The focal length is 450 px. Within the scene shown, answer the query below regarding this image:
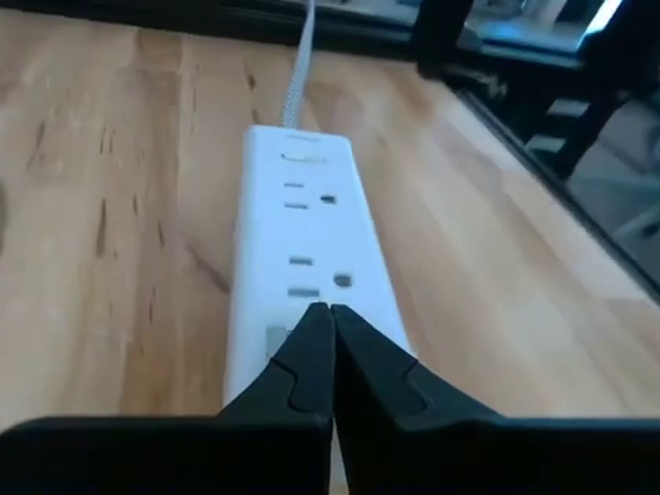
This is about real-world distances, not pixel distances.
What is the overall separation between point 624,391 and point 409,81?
0.324m

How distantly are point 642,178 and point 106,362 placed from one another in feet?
7.122

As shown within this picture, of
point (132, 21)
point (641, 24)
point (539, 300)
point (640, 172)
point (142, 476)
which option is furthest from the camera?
point (640, 172)

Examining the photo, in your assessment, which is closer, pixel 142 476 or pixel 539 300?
pixel 142 476

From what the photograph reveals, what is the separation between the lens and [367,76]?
1.356 feet

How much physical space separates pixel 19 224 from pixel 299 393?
175 millimetres

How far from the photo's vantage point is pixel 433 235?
24.0cm

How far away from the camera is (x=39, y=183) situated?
20.1 cm

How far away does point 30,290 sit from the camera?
15.5cm

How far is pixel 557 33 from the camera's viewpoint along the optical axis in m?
0.514

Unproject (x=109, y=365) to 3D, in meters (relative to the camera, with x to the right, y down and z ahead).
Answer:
(-0.073, 0.039, 0.141)

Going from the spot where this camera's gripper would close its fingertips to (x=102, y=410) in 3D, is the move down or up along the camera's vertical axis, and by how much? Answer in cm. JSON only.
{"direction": "down", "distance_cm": 3.0}

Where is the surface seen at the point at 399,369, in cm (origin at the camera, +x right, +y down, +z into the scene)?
(1.1, 2.0, 7.3)

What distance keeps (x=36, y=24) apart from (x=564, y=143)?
0.549 metres

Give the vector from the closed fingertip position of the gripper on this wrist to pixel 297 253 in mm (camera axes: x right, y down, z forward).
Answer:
(-10, -18, 26)

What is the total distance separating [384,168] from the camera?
285mm

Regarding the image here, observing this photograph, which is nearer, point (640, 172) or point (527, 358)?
point (527, 358)

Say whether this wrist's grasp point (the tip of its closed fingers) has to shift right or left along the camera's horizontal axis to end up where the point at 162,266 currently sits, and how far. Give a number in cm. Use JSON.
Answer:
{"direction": "left", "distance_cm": 7.0}

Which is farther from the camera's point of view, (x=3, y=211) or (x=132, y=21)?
(x=132, y=21)

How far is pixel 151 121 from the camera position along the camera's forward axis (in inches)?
10.54

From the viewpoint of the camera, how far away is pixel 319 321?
0.310 ft

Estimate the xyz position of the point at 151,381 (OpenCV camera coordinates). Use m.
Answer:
(-0.058, 0.044, 0.141)

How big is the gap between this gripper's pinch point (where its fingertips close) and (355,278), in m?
0.028

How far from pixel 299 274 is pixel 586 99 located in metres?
0.517

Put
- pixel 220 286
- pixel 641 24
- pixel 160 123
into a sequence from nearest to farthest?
pixel 220 286 → pixel 160 123 → pixel 641 24

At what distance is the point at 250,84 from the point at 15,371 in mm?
274

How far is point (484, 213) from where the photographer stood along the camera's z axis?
0.882 feet
